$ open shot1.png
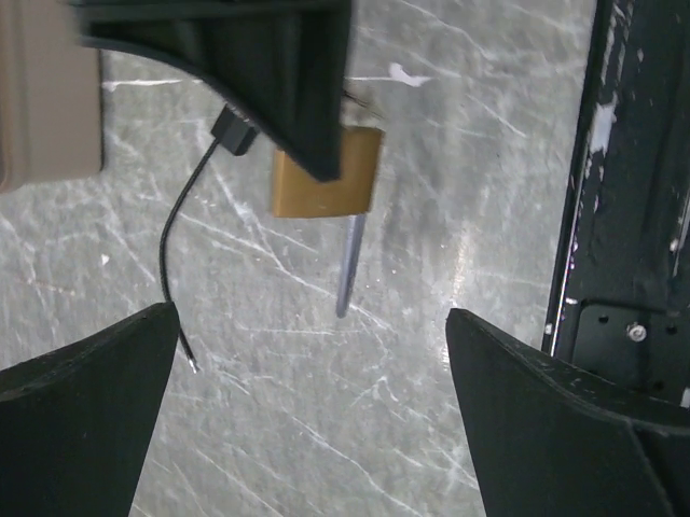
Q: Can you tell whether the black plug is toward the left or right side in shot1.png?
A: left
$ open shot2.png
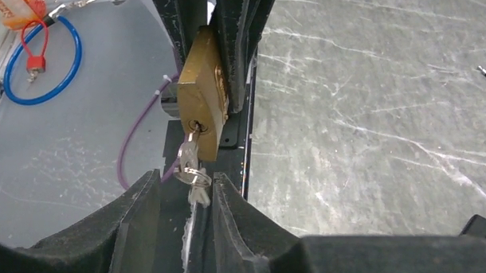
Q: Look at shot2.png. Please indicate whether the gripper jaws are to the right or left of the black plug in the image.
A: left
